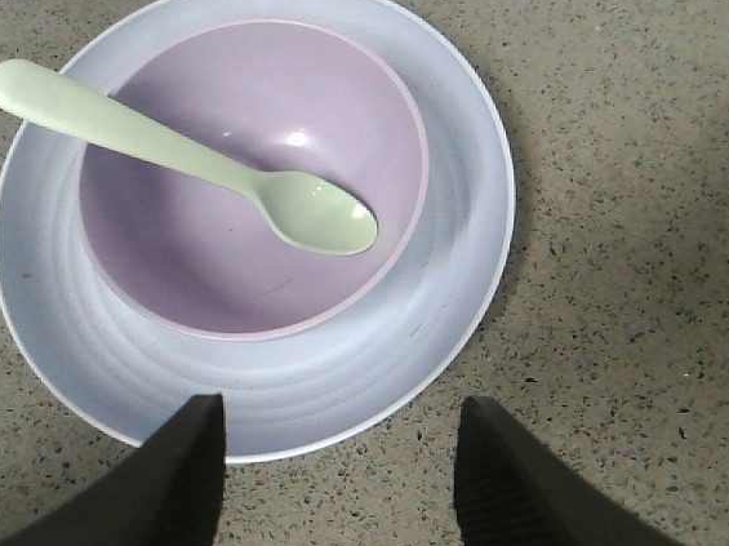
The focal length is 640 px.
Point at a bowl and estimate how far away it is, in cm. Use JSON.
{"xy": [278, 93], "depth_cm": 28.5}
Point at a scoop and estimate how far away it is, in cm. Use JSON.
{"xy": [315, 216], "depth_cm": 27.1}
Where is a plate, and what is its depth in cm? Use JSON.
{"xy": [301, 393], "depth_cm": 24.5}
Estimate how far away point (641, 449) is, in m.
0.240
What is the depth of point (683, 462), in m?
0.237
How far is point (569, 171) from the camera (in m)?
0.284
